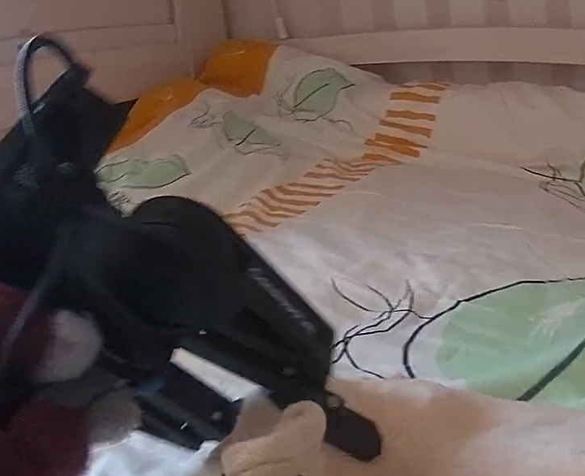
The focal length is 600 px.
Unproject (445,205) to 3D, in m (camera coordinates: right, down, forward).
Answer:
(0.185, -0.042, 0.721)

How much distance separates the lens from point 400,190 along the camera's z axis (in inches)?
30.87

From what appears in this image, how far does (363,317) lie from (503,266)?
160mm

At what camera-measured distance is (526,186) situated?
78.0 centimetres

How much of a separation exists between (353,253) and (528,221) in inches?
8.47

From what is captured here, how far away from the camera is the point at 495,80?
1101 millimetres

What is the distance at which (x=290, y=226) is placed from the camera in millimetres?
690

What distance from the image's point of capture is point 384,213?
2.312 ft

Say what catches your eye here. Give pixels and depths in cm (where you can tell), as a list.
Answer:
- bedspread (501, 208): 69.8 cm
- garment (501, 452)

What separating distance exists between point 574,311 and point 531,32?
76.4 cm

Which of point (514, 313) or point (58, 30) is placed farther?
point (58, 30)

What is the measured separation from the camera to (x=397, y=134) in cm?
101.7

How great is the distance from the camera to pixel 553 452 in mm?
211

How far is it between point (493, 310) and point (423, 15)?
0.882 m

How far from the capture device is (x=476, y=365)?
0.380 metres

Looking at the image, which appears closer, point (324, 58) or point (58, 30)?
point (58, 30)

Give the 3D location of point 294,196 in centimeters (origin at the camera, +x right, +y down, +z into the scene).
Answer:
(0.2, -5.6, 81.2)

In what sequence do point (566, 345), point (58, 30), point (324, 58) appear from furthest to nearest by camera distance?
1. point (324, 58)
2. point (58, 30)
3. point (566, 345)
